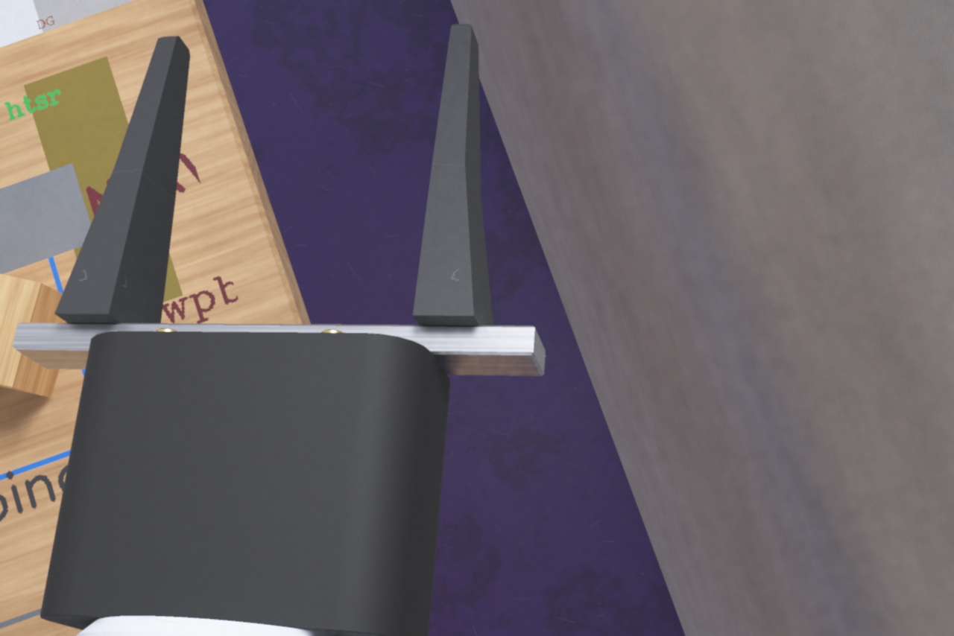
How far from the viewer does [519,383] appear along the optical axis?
122.2 centimetres

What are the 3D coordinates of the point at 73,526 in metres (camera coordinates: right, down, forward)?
(-0.075, 0.039, 0.245)

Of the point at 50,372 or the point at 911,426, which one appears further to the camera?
the point at 50,372

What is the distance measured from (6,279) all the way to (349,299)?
2.613 ft

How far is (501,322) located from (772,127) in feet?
2.939

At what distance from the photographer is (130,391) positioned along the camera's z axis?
0.252m

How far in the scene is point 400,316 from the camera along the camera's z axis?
4.060ft

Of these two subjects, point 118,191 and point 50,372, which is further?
point 50,372

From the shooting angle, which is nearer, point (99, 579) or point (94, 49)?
point (99, 579)

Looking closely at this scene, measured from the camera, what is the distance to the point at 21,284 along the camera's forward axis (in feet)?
1.465

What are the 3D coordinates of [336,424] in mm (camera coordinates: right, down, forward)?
(-26, 20, 241)

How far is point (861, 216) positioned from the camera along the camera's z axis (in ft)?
0.965

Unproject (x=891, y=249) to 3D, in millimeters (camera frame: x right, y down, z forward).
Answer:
(88, -15, 283)

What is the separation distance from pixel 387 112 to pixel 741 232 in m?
0.889

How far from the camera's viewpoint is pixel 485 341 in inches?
10.01

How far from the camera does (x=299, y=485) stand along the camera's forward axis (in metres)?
0.239

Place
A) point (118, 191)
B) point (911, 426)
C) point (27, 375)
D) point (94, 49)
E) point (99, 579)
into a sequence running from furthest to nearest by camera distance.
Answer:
1. point (94, 49)
2. point (27, 375)
3. point (911, 426)
4. point (118, 191)
5. point (99, 579)

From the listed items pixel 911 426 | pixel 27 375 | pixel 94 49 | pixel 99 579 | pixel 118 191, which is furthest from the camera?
pixel 94 49

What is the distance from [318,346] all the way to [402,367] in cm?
1.6

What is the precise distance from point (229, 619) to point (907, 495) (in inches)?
7.26

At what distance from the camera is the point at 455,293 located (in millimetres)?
254

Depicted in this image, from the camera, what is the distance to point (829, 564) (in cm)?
46.0

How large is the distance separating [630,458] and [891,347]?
31.58 inches
